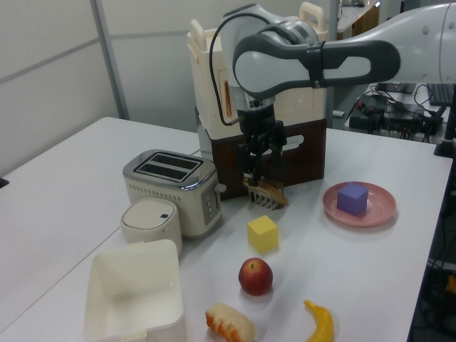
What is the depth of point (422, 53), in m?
0.588
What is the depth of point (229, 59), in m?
0.792
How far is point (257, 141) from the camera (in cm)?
87.6
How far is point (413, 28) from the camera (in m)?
0.589
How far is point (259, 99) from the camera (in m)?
0.816
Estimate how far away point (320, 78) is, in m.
0.642
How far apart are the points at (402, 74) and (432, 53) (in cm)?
4.6
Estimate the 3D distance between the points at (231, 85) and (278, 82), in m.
0.170
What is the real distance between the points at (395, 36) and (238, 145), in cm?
36.2
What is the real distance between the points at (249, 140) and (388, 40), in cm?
34.6
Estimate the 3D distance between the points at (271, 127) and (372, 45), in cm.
30.1
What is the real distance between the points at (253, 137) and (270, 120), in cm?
4.8
